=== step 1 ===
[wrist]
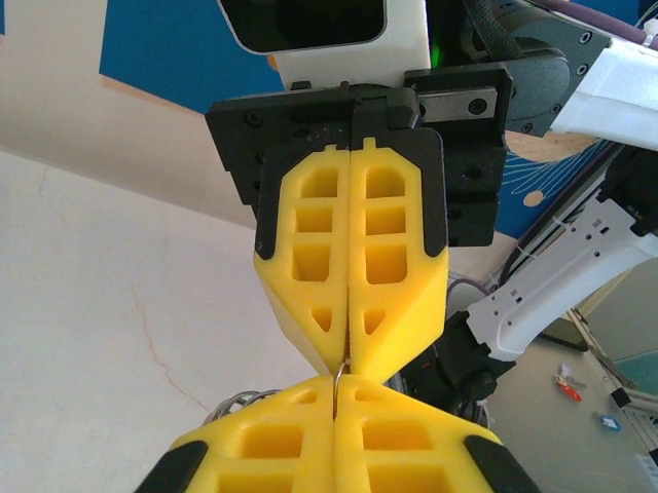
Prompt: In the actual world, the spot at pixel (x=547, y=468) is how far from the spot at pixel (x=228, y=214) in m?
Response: 0.628

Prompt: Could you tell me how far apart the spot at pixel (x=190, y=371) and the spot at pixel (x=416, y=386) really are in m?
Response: 0.283

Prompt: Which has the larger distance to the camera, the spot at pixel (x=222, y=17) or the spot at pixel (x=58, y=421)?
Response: spot at pixel (x=222, y=17)

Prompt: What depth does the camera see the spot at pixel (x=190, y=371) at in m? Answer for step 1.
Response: 0.435

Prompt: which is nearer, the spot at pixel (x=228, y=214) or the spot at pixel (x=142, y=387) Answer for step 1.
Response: spot at pixel (x=142, y=387)

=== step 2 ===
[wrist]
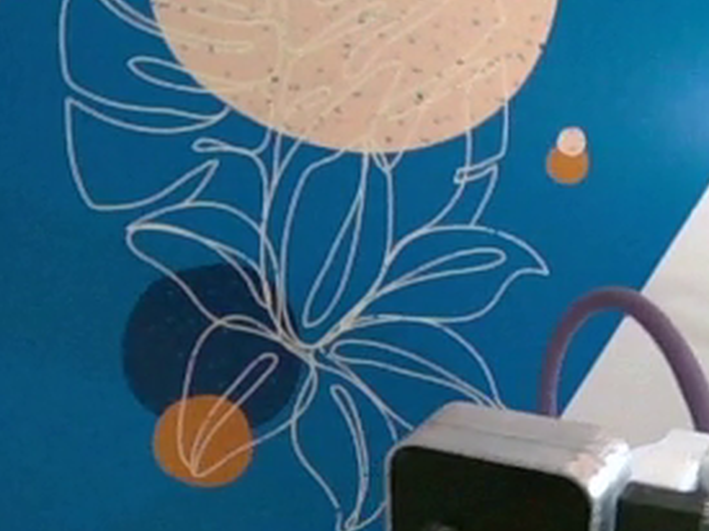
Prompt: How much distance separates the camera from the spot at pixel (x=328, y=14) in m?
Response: 0.605

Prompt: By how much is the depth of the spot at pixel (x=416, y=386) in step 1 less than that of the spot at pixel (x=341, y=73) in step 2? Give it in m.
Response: 0.084

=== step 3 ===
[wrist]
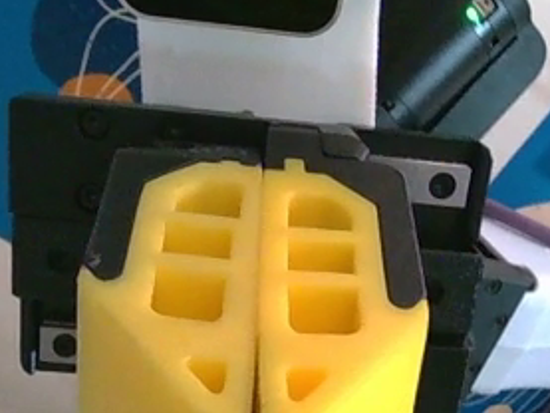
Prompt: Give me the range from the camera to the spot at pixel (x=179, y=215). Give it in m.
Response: 0.122

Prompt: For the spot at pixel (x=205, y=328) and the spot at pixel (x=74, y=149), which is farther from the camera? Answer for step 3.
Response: spot at pixel (x=74, y=149)

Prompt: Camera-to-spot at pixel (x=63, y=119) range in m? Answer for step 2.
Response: 0.601

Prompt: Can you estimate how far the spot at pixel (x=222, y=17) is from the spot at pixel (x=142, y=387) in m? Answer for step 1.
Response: 0.457

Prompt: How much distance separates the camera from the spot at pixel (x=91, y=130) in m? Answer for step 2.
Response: 0.602

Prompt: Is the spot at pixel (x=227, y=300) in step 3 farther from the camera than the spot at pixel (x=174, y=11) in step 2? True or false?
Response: false

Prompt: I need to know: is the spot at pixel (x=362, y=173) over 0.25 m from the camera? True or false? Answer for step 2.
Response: true

